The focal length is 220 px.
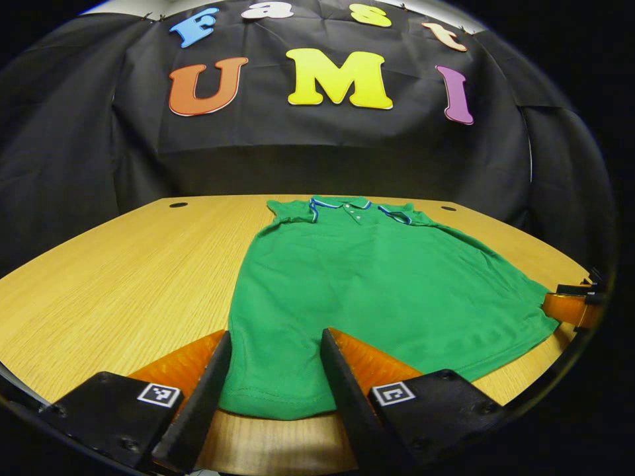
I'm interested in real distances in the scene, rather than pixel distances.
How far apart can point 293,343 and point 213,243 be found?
0.21 meters

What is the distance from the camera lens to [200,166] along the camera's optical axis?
0.57 meters

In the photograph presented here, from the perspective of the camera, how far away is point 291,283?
20.6 centimetres

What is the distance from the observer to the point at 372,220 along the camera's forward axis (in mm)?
413

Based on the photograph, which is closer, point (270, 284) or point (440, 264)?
point (270, 284)

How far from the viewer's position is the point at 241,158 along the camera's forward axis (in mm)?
581

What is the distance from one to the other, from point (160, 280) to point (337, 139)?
61.7cm

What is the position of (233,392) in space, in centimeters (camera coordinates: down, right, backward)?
(10.4, -4.4, -8.6)

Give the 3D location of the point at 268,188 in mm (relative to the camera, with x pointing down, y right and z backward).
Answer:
(-178, -148, -633)

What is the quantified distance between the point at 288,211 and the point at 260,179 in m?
0.27

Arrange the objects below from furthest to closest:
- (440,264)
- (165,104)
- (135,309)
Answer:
(165,104), (440,264), (135,309)

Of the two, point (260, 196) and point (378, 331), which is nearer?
point (378, 331)

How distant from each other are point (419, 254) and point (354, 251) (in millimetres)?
100

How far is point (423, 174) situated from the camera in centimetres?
65.6

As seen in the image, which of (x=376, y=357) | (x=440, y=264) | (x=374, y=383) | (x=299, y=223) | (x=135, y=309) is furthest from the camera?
(x=299, y=223)

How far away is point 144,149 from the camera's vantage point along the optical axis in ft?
1.62

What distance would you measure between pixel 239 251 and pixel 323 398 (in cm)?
22.1

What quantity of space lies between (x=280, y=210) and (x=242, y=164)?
295 millimetres

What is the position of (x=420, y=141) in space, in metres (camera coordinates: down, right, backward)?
(-0.367, 0.366, -0.599)

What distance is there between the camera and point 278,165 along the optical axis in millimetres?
607

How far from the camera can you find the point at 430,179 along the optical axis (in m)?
0.67

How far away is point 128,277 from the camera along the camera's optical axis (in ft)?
0.55

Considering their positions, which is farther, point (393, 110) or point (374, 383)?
point (393, 110)
